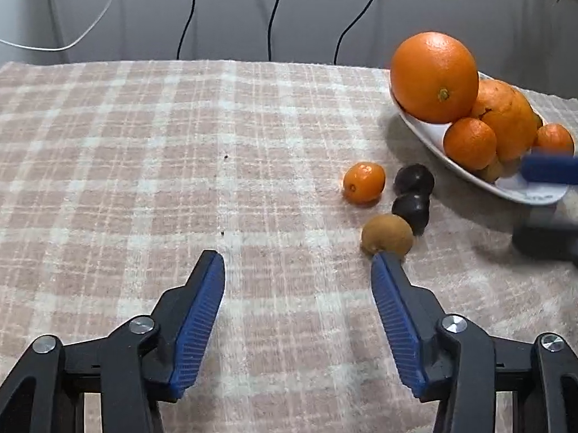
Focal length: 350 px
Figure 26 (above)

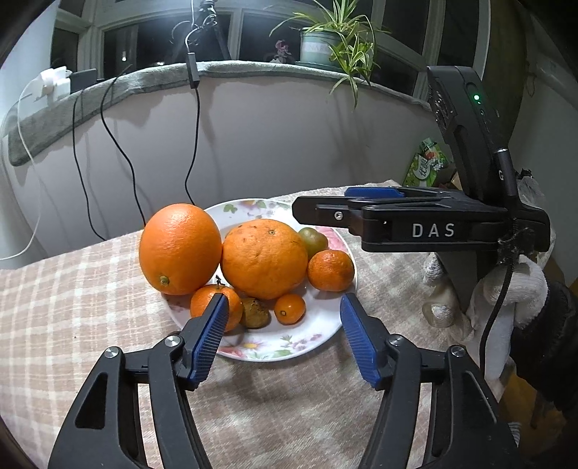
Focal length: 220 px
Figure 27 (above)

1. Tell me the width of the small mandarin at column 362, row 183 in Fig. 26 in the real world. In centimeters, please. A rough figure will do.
Approximately 3 centimetres.
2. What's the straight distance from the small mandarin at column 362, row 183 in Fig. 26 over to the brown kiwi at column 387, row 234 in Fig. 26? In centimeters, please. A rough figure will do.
Approximately 4 centimetres.
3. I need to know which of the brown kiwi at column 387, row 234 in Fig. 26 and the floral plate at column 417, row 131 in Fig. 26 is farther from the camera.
The floral plate.
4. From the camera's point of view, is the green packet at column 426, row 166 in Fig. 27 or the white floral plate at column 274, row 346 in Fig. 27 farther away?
The green packet.
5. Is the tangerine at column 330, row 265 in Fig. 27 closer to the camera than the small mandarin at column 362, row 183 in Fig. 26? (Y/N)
Y.
